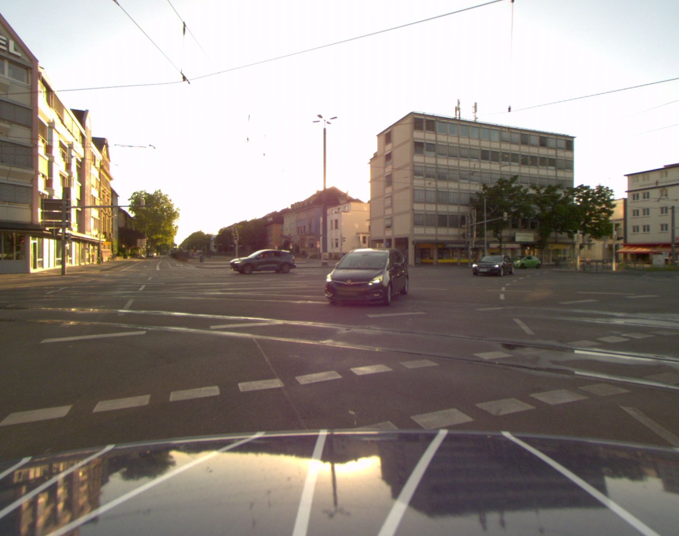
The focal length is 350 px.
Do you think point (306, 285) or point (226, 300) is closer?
point (226, 300)

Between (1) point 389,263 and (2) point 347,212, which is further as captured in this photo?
(2) point 347,212

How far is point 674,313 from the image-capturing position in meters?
9.49

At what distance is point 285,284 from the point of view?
1752 centimetres

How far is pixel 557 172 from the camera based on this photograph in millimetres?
54343

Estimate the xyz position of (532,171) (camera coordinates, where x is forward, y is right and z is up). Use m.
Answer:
(52.57, 28.05, 14.22)

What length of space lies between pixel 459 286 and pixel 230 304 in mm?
10460

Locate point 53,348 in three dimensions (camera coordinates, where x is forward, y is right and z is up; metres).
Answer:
(5.88, -4.88, -1.37)

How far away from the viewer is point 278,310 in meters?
9.67

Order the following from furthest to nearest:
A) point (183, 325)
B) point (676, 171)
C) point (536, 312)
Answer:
point (676, 171) > point (536, 312) > point (183, 325)

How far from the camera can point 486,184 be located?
4649cm

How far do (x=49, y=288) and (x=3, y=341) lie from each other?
36.7 feet

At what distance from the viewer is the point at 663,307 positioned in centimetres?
1058

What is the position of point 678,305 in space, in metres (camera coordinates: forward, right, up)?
(10.82, 9.81, -1.06)

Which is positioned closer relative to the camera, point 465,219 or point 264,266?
point 264,266

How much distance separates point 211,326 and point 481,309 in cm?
702

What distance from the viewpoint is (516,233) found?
1958 inches

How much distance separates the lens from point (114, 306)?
32.9ft

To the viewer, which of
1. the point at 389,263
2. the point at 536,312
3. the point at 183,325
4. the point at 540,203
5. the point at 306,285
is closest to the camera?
the point at 183,325

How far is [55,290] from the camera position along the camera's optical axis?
14.2 m

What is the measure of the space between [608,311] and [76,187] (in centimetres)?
4683

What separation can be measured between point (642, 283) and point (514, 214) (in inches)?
1057

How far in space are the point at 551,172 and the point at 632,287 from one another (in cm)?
4408
